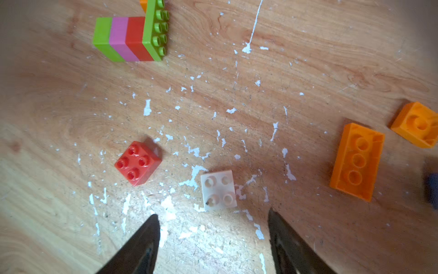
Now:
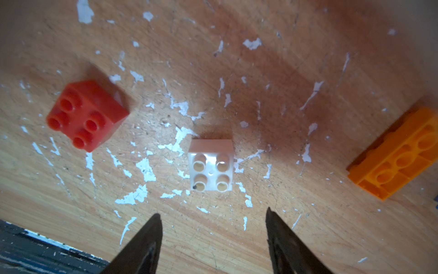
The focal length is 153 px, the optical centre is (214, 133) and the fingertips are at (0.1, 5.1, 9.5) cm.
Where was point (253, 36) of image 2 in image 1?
[230, 107]
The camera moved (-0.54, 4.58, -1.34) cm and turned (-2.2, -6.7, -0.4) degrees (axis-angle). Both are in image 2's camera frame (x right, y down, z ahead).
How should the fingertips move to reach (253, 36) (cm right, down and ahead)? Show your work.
Same point in image 1: (230, 107)
Lens distortion: small, but non-square pixels can throw off triangulation
Depth ≈ 10.3 cm
Right of the camera ≈ 2.6 cm
Down from the camera ≈ -6.1 cm
From the fingertips = (right, down, depth) - fingertips = (2.6, -6.1, 10.3) - (0.1, 5.1, 9.5) = (2.5, -11.2, 0.8) cm
Would closing now pinch that exact spot? no
